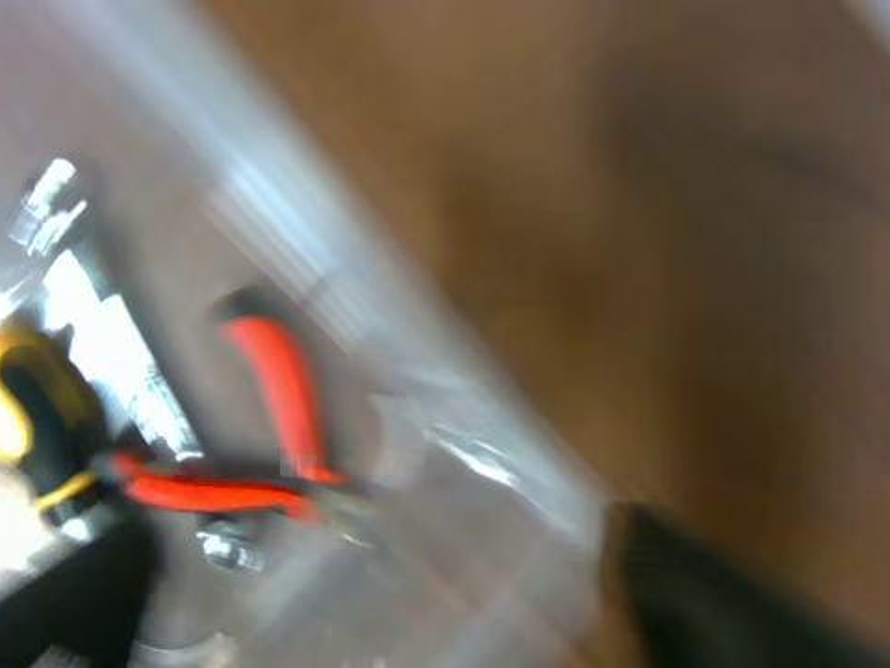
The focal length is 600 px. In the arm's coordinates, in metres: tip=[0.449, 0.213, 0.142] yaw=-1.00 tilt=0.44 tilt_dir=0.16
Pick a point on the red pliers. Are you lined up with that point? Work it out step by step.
Red pliers: pixel (253, 331)
Spot straight below the gripper: (317, 406)
Gap right in the image ≈ -0.025 m
Gap up in the image ≈ 0.031 m
Image right, in the arm's axes = (cos(yaw), sin(yaw)) = (cos(-1.00), sin(-1.00)) = (0.540, -0.841)
Image up, in the arm's axes = (-sin(yaw), cos(yaw)) = (0.841, 0.540)
Move = gap right × image right + gap up × image up = -0.025 × (0.540, -0.841) + 0.031 × (0.841, 0.540) = (0.013, 0.038) m
Goal = tip + move = (0.449, 0.213) + (0.013, 0.038) = (0.462, 0.251) m
Distance to move = √(0.013² + 0.038²) = 0.040 m
Lined up (within 0.02 m)? 0.040 ≥ 0.02, so no
